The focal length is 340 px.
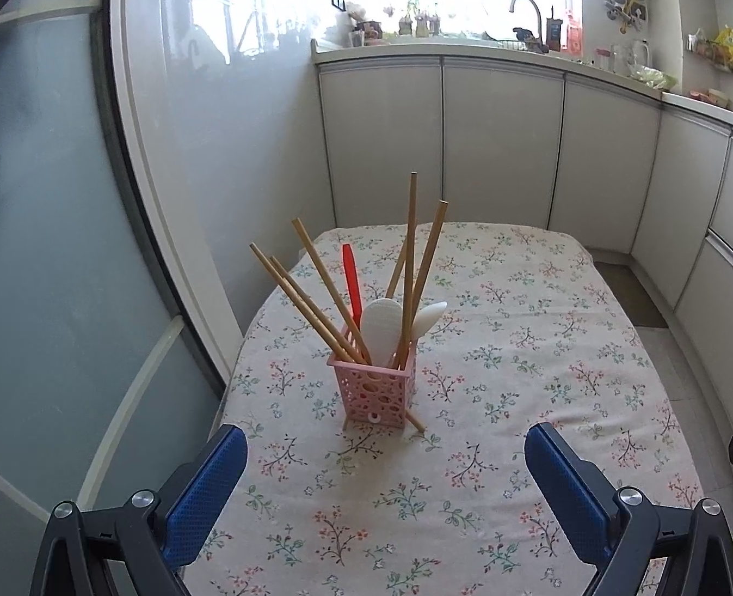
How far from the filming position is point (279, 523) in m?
0.268

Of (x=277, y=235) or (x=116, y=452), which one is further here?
(x=277, y=235)

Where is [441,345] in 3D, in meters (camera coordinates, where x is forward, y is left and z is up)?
(0.447, -0.102, -0.064)

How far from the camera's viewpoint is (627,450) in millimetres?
273

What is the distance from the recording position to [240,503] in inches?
11.20

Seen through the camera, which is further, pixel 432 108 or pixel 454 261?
pixel 432 108

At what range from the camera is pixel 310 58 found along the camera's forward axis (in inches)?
34.36

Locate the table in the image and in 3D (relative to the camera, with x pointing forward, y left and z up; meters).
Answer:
(522, 362), at (0.405, -0.206, -0.082)

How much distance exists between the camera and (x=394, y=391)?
1.021 feet

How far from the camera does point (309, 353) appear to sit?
0.451 meters

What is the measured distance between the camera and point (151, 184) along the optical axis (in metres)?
0.268

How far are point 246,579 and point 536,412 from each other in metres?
0.366

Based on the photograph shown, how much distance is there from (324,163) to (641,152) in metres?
1.156

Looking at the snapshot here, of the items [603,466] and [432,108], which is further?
[432,108]

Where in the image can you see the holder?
[373, 391]

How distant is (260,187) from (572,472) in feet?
2.554

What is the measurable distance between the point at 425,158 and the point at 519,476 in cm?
101.9

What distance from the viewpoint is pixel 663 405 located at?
302mm

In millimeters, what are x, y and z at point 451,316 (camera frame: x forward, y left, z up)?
(497, -129, -27)
